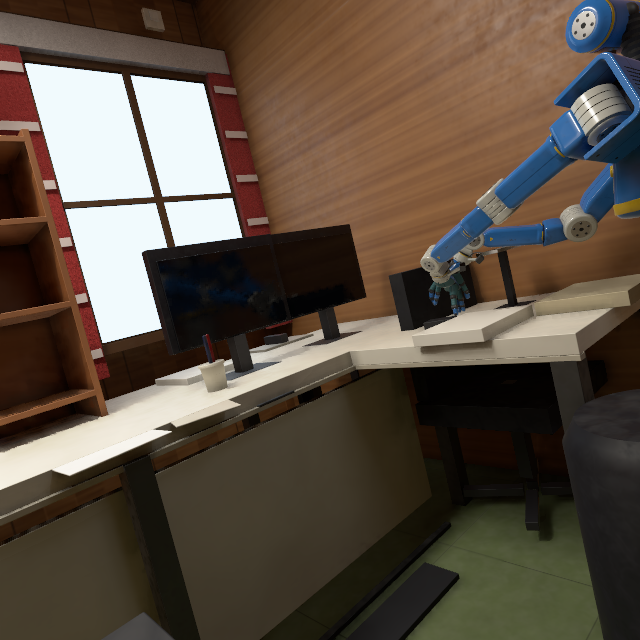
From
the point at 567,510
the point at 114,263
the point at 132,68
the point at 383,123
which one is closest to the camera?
the point at 567,510

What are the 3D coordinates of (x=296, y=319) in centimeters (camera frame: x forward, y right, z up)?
(294.7, -14.5, 0.3)

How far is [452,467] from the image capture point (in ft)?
6.220

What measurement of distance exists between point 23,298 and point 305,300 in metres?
0.993

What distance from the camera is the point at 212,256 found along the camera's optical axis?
5.393 ft

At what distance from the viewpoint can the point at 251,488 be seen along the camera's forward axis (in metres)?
1.393

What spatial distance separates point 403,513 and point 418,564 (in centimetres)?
22.7

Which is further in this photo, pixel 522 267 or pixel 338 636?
pixel 522 267

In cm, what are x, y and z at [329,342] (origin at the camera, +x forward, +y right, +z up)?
(192.6, 3.8, -9.0)

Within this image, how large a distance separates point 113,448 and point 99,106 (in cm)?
198.3

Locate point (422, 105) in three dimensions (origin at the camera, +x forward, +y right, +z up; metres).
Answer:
(2.021, 0.433, 0.905)

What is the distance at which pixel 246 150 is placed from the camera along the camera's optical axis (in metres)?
2.879

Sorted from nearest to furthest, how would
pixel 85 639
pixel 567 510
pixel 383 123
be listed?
pixel 85 639 → pixel 567 510 → pixel 383 123

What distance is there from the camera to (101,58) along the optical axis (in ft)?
7.742

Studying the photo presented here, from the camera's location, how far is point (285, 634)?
1.428 m

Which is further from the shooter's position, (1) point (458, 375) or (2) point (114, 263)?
(2) point (114, 263)

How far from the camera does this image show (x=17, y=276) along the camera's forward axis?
1.613m

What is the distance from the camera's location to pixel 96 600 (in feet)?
3.595

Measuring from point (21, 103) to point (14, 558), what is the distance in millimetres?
1939

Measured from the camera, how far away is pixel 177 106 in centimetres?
264.4

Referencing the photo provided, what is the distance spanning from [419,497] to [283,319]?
34.71 inches

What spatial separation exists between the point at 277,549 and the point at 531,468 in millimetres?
957

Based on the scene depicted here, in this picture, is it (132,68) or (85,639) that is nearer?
(85,639)
